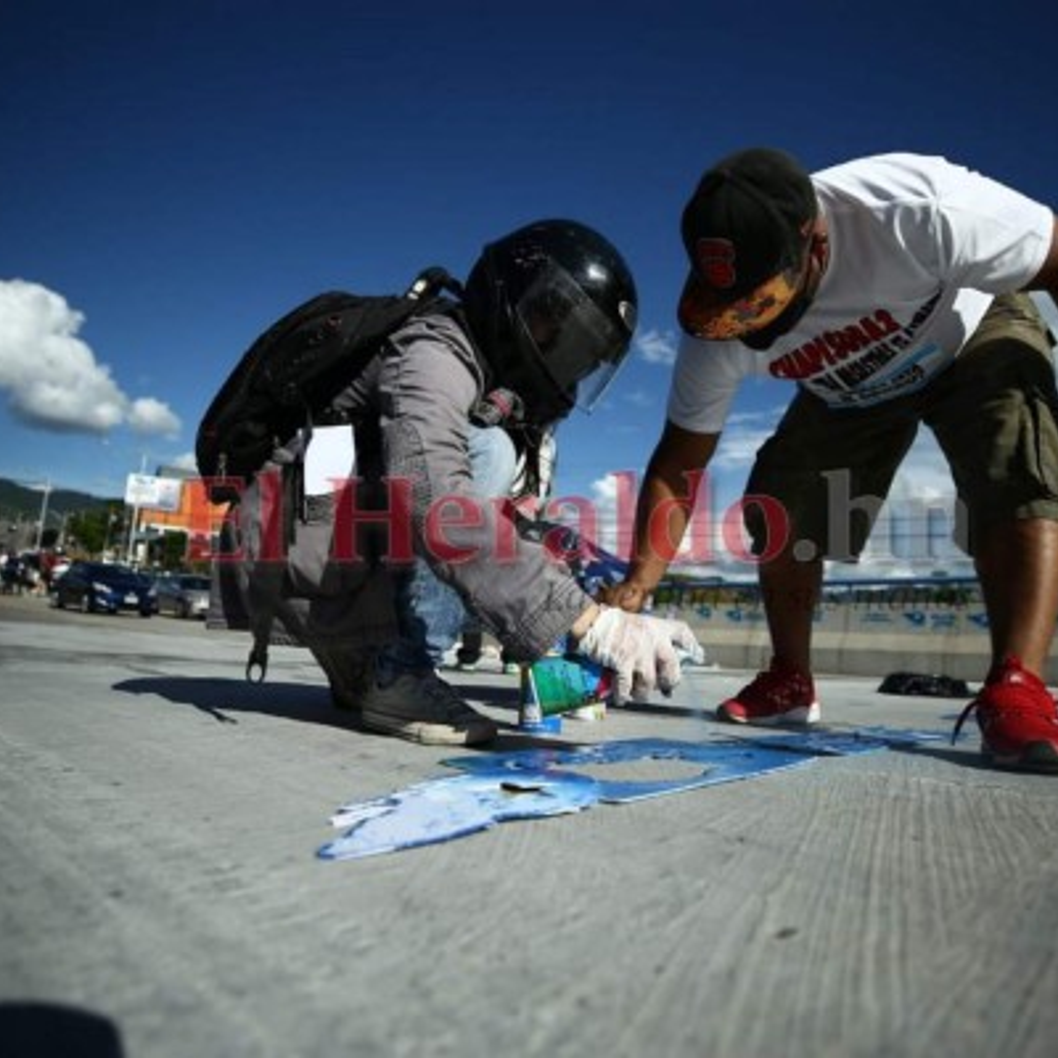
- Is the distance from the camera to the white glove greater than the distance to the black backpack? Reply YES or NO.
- NO
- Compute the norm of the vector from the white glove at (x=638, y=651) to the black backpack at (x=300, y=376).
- 70 cm
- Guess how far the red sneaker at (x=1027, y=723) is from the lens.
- 120 cm
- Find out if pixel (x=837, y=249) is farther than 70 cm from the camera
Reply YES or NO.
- YES
